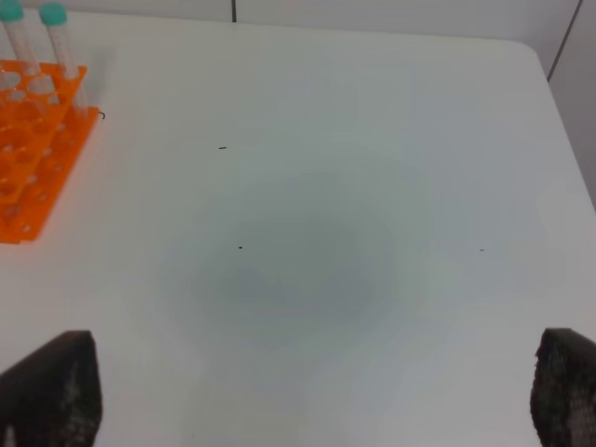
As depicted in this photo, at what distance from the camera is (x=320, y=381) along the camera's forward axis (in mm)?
395

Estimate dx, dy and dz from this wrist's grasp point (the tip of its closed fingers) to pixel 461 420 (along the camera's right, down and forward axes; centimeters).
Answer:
(10.7, 10.0, 26.2)

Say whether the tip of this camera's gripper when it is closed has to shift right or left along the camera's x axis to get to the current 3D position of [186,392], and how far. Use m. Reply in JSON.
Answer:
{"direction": "left", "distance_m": 0.079}

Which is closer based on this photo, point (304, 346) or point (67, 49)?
point (304, 346)

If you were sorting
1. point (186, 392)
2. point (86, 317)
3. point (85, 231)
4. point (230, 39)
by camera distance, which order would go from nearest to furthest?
point (186, 392) < point (86, 317) < point (85, 231) < point (230, 39)

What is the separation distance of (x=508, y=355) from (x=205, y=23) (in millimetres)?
527

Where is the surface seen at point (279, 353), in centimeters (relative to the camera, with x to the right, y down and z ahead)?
(-1.2, 9.2, 40.8)

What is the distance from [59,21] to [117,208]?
165 mm

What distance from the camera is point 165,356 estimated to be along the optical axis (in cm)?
40.3

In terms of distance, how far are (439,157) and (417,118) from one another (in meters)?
0.063

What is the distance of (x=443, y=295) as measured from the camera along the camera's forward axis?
1.470 ft

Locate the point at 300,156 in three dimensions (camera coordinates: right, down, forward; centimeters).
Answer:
(0.4, -6.9, 55.0)

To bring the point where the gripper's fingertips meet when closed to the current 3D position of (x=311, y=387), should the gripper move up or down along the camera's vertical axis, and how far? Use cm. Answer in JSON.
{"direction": "down", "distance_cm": 8.1}

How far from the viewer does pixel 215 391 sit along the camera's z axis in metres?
0.387

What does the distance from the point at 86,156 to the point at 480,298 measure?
0.378 metres

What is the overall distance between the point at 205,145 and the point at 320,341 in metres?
0.241

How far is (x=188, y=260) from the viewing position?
46.1cm

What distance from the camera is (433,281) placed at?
45.7 cm

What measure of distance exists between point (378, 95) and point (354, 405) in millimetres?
361

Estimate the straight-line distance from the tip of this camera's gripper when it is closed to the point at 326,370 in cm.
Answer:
29.1

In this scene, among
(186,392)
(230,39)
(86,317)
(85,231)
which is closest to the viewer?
(186,392)

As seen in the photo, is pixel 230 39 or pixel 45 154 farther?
pixel 230 39

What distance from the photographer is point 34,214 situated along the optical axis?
1.537ft

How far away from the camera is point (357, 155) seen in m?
0.554

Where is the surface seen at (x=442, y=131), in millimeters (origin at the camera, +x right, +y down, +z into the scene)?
(152, -99, 584)

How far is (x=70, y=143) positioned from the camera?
0.525m

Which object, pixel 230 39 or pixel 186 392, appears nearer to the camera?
pixel 186 392
